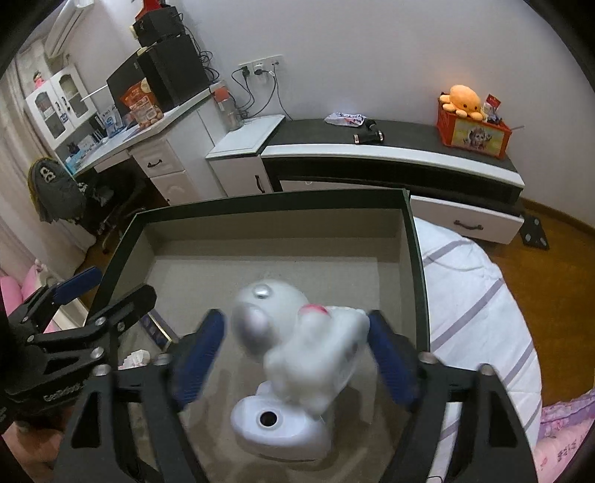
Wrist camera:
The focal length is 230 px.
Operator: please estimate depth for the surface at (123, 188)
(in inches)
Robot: Approximately 55.0 inches.
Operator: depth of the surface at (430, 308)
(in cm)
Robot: Approximately 14.9 centimetres.
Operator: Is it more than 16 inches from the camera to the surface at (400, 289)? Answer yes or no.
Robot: No.
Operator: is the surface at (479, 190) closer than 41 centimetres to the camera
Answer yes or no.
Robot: No.
